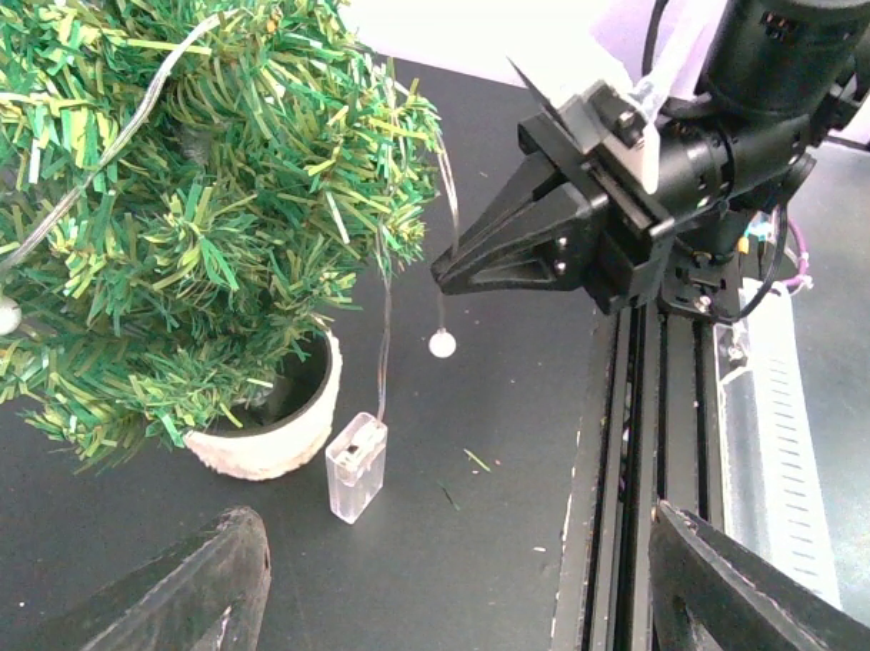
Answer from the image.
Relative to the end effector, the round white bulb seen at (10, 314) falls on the left.
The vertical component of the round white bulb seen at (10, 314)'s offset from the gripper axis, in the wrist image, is 0.007 meters up.
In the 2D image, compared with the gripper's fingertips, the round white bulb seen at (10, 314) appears higher.
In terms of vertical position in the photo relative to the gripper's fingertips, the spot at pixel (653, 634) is further down.
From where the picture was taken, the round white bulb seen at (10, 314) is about 0.169 meters away.
